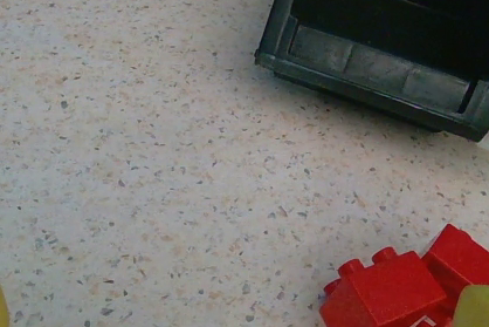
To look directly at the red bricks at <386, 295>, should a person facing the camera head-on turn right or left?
left
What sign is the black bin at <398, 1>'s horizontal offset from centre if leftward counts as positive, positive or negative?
negative
